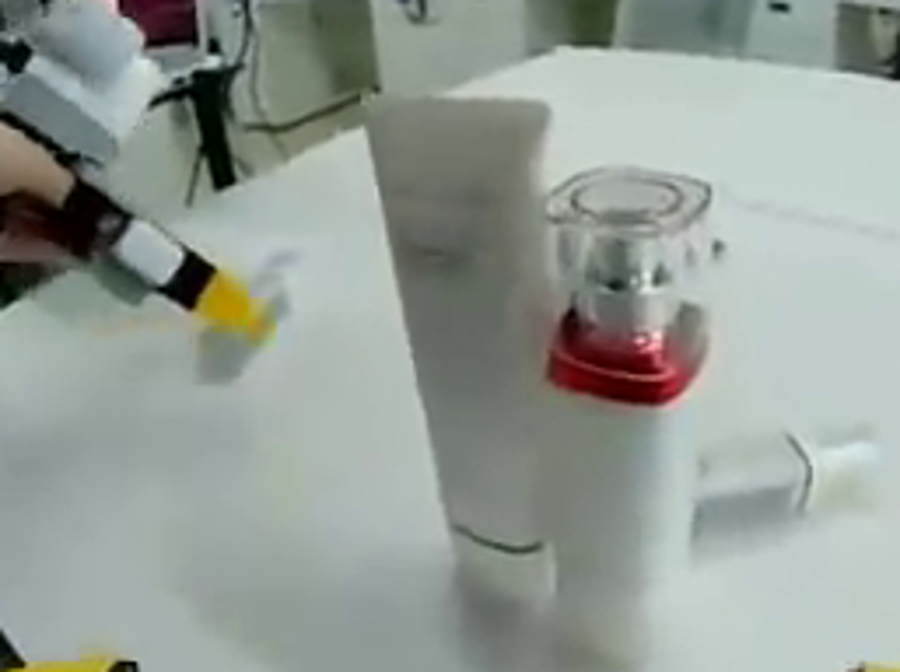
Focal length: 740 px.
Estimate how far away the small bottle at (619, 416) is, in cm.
20.1
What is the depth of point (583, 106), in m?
0.890
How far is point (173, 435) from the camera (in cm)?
39.5
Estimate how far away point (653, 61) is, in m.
1.098
